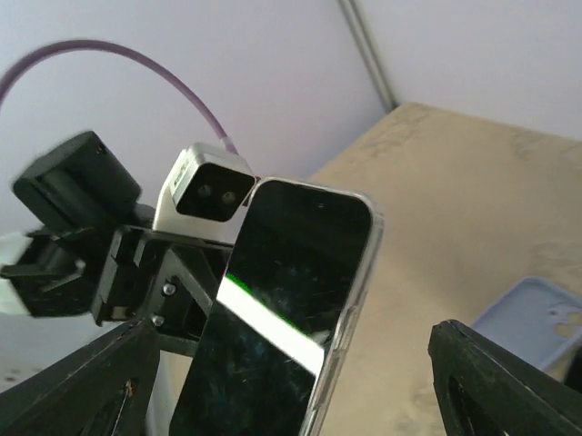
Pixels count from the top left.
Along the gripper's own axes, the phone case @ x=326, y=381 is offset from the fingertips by one centimetre right, five centimetres down and three centimetres forward.
